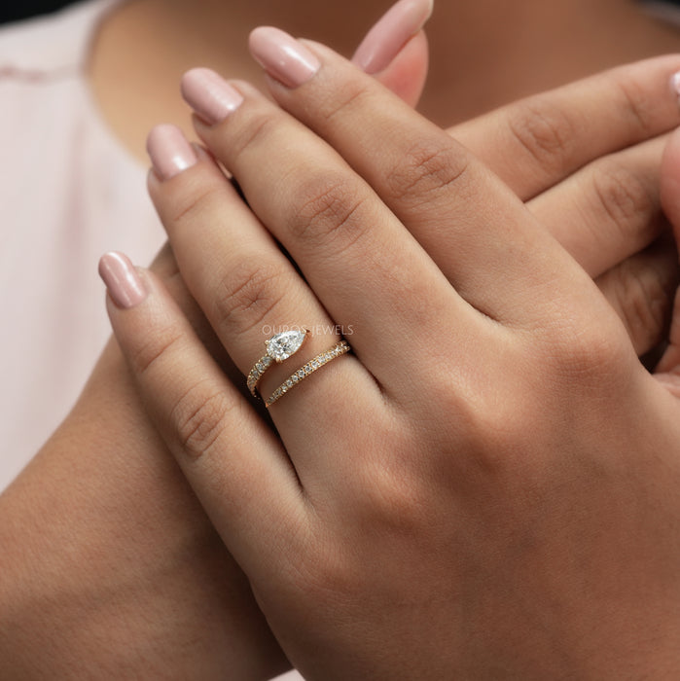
Can you measure the gold ring band at x=308, y=371 to the white gemstone at x=285, y=344, in mm? Format: JSON
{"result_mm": 6}
Tell me the width of the gold ring band at x=308, y=371 in the real world. [mm] Format: JSON
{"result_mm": 2}
How far away from the viewer does the white gemstone at x=285, y=344 sit, in mm? Format: JSON
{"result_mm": 200}
